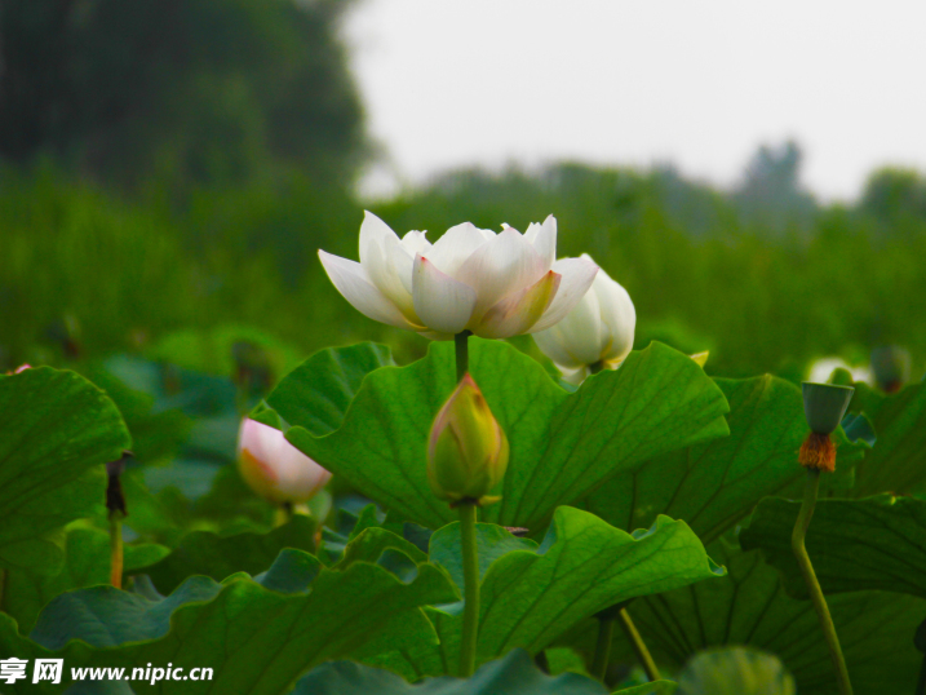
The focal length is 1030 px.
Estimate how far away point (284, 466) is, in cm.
113.4
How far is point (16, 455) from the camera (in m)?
0.865
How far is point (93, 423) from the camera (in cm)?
87.4
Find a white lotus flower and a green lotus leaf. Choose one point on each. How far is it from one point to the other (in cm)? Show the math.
White lotus flower: pixel (460, 279), depth ≈ 80.9 cm
Green lotus leaf: pixel (527, 417), depth ≈ 84.3 cm
Gap in the image plane ≈ 12.3 cm
Depth gap = 84.3 - 80.9 = 3.4 cm
Distance = √(gap in the image plane² + depth gap²) = √(12.3² + 3.4²) = 12.8 cm
